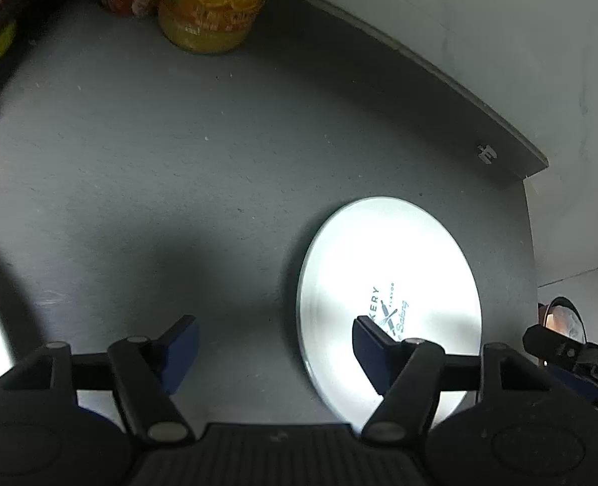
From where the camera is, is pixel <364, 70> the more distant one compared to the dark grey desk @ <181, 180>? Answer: Yes.
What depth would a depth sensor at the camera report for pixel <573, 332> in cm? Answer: The distance from the camera to pixel <573, 332> is 62.6 cm.
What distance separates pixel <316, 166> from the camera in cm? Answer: From the lens, pixel <316, 166> is about 28.6 cm away.
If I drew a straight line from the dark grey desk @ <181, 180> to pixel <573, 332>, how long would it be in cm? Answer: The distance of the dark grey desk @ <181, 180> from pixel <573, 332> is about 80.8 cm.
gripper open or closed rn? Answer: Open
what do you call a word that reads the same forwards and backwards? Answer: A palindrome
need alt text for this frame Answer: A robot gripper over a grey surface with a printed white plate.
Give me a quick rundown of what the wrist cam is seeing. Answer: A round white plate with dark printed lettering sits on a dark grey surface. A jar with yellowish contents is partly visible at the top edge, and a pale marbled surface lies beyond the grey one. Black gripper hardware with dark blue pads runs along the bottom.
